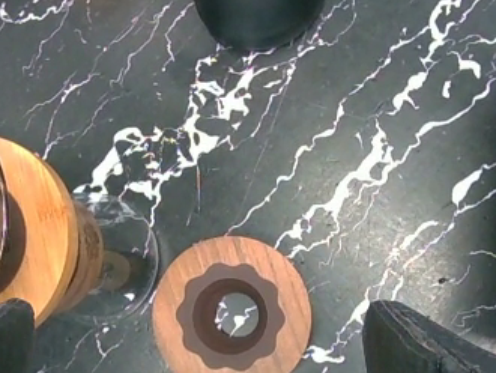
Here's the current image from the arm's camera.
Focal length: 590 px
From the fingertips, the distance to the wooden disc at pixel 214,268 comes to 8.7 in.
